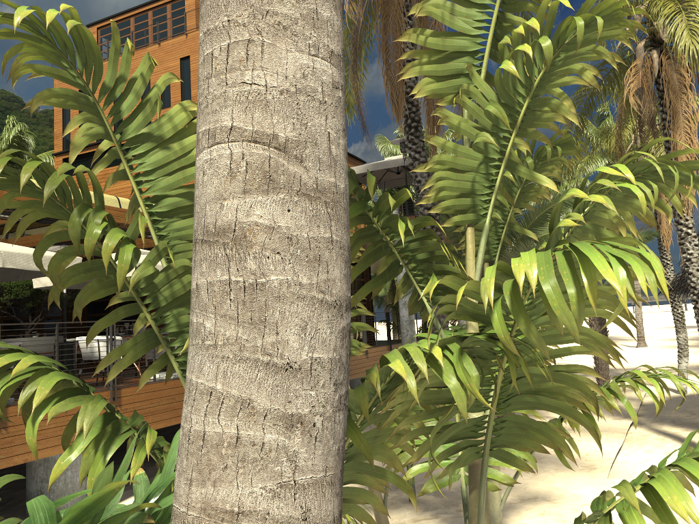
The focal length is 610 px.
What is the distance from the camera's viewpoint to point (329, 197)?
4.76ft

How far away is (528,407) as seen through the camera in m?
2.84

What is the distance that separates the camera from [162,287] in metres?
2.74

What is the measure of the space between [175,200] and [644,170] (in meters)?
2.57

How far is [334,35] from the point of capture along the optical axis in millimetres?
1553

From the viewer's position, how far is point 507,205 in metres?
5.27

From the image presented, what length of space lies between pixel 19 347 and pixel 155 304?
1.99ft

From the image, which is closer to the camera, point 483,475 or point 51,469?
point 483,475

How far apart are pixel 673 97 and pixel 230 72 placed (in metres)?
10.3

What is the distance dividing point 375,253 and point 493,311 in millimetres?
1423

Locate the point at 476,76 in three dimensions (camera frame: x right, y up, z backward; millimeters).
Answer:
(676, 926, -3212)

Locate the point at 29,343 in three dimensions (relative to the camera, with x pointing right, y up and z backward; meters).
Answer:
(-6.52, -1.90, -12.33)

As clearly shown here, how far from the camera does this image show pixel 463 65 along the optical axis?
335 centimetres

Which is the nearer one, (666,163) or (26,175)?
(26,175)

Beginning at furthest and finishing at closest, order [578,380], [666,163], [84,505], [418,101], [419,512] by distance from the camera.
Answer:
[418,101] → [419,512] → [666,163] → [578,380] → [84,505]

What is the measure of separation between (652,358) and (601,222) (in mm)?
30237

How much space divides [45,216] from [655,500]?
2943 mm

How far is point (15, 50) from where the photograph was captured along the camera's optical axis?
2.67 meters

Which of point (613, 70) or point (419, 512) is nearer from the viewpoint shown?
point (419, 512)

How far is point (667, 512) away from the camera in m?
2.44

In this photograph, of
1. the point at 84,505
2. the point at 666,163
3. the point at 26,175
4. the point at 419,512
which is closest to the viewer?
the point at 84,505

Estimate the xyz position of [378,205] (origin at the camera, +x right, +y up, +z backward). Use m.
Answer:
(0.15, 0.22, -3.03)

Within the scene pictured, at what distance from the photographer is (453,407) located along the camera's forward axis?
268 centimetres
